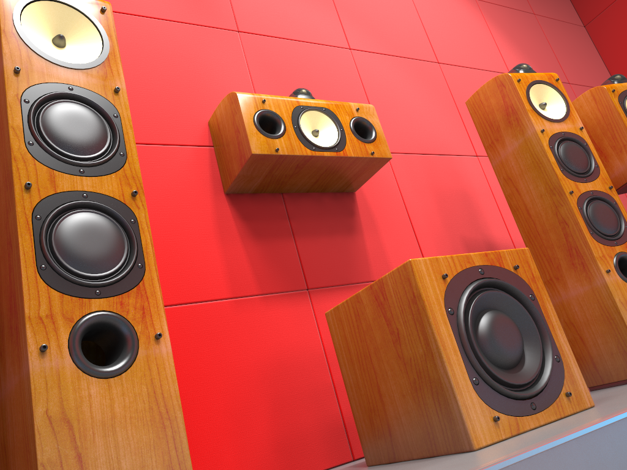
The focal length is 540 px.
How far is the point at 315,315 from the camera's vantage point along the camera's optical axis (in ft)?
5.34

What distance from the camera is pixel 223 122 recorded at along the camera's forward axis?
1.63m

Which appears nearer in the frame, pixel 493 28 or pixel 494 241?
pixel 494 241

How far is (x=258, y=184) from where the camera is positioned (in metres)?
1.66

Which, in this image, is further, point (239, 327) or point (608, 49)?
point (608, 49)

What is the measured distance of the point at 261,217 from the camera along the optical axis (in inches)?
66.2

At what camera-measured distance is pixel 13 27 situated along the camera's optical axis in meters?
0.92

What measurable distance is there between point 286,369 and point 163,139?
0.77 metres

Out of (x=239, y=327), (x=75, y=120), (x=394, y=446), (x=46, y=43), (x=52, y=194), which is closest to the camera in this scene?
(x=52, y=194)

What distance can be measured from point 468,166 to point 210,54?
1.14 meters

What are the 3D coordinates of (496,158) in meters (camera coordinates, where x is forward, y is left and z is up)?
(1.85, -0.62, 0.26)

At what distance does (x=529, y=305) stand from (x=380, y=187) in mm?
918

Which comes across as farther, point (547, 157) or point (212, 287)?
point (547, 157)

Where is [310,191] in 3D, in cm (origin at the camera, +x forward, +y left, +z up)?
(181, 1, 14)

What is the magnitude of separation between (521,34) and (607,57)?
0.74m

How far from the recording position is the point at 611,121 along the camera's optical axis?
6.64 feet

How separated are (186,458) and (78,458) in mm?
151

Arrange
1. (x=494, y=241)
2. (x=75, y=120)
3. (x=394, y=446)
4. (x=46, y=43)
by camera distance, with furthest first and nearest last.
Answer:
(x=494, y=241) → (x=394, y=446) → (x=46, y=43) → (x=75, y=120)

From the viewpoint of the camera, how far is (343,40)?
2246mm

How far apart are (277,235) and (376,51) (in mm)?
1087

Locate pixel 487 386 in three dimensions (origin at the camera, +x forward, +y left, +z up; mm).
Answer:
(1009, -324, -281)

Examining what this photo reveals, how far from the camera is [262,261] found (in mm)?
1618

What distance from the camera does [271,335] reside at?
5.02 feet
